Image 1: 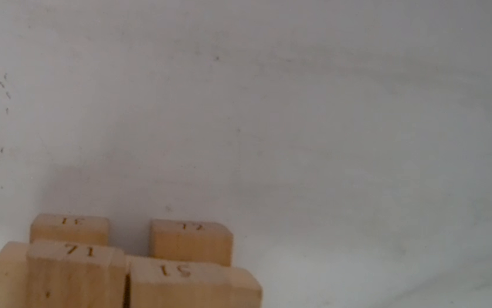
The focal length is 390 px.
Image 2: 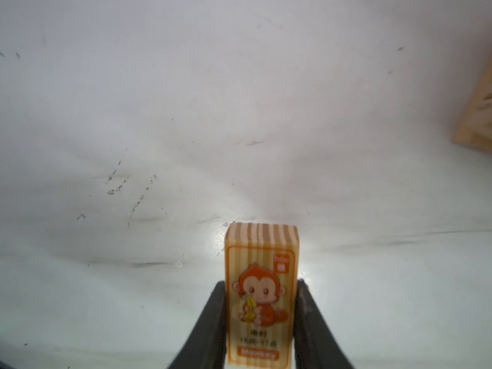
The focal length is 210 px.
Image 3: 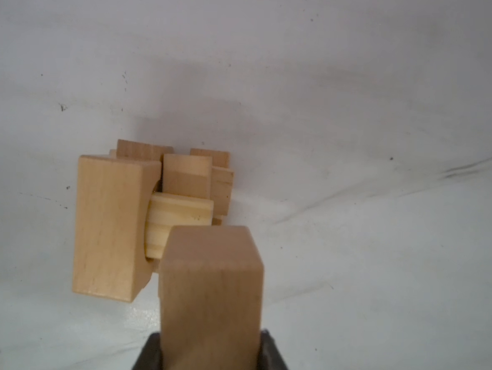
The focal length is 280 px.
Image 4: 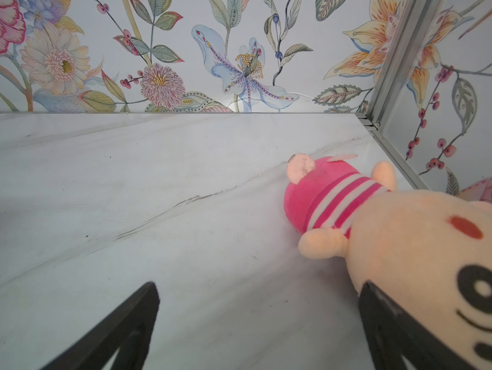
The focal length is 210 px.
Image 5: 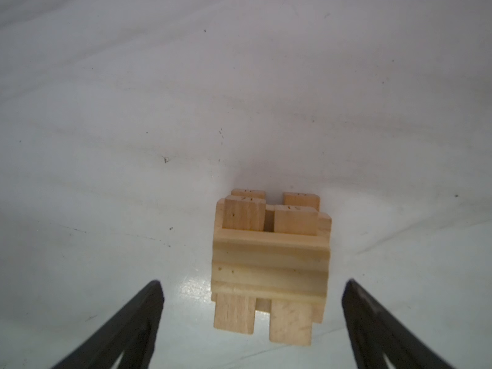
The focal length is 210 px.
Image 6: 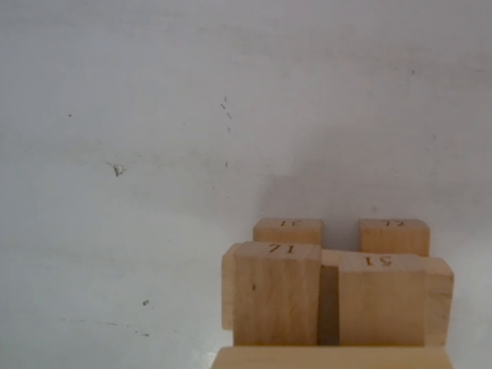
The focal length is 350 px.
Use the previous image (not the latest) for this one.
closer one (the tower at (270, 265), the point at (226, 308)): the tower at (270, 265)
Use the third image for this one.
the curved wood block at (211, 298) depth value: 7.8 cm
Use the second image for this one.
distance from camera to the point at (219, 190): 15.4 cm
